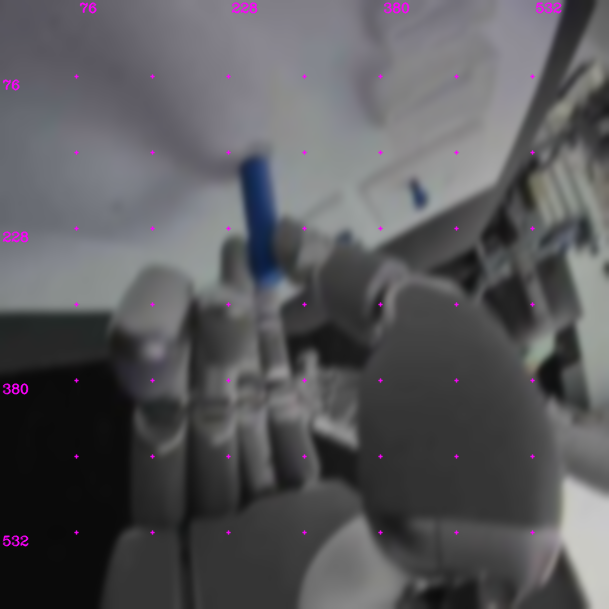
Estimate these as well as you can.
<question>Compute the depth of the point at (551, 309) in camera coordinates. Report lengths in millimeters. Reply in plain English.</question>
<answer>Roughly 1002 millimeters.</answer>
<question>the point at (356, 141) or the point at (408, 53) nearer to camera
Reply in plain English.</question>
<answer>The point at (408, 53) is closer to the camera.</answer>
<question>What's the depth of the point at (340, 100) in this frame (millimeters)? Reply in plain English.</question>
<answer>I'd say 124 millimeters.</answer>
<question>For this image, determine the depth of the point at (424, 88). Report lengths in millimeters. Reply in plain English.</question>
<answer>The point at (424, 88) sits about 126 millimeters away.</answer>
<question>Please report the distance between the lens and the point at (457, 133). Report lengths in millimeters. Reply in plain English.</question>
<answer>167 millimeters or so.</answer>
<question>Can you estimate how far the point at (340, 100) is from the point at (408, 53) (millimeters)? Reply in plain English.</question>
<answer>About 41 millimeters apart.</answer>
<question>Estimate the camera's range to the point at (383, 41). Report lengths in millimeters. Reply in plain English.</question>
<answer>Somewhere near 97 millimeters.</answer>
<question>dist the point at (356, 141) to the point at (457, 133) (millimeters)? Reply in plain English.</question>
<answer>Around 87 millimeters.</answer>
